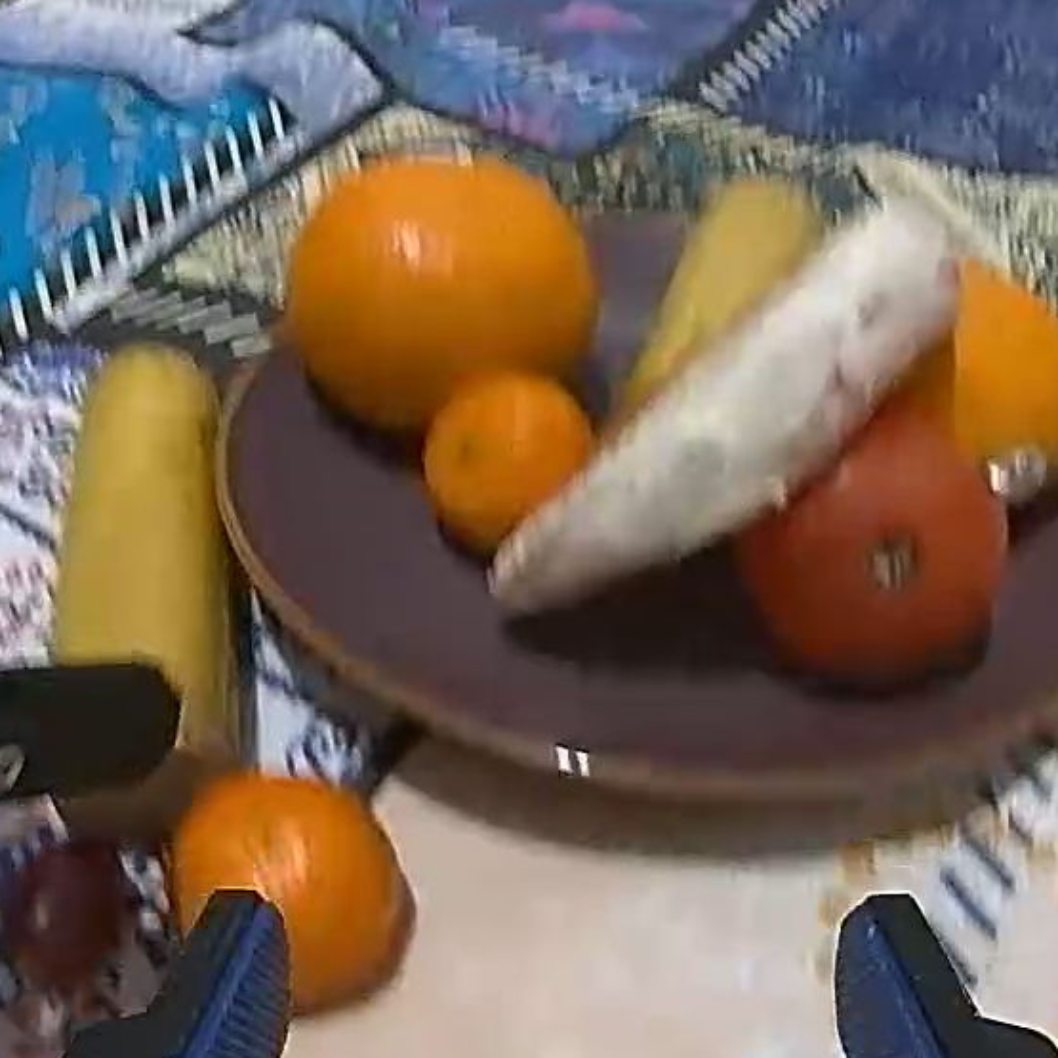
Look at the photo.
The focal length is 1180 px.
<question>To place the plate @ 647,685 at the red tomato @ 870,582, which direction across the image would it travel, left or right?</question>
<answer>right</answer>
<question>Is the red tomato @ 870,582 wider than what fits between fingers that open to 20 millimetres?</question>
<answer>Yes</answer>
